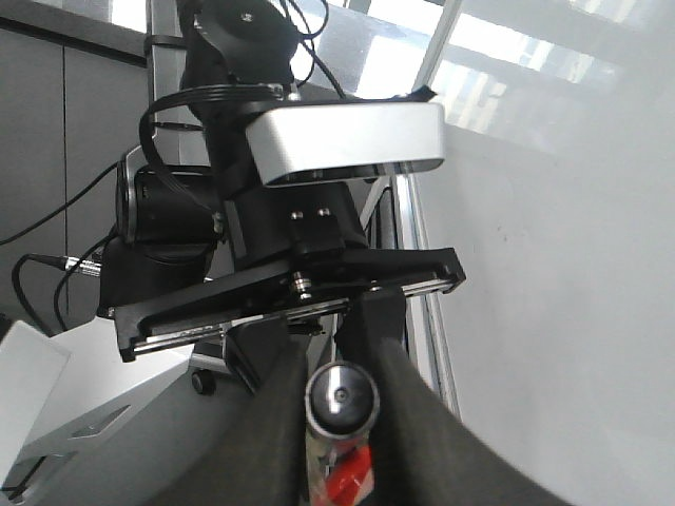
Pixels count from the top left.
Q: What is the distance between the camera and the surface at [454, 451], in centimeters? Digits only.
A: 7.2
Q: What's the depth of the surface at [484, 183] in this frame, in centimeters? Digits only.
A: 51.4
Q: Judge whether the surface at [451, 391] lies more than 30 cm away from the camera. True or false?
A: true
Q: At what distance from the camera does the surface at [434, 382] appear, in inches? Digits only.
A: 20.7
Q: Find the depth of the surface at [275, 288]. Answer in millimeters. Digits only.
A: 217
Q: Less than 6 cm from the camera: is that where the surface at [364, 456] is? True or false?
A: false
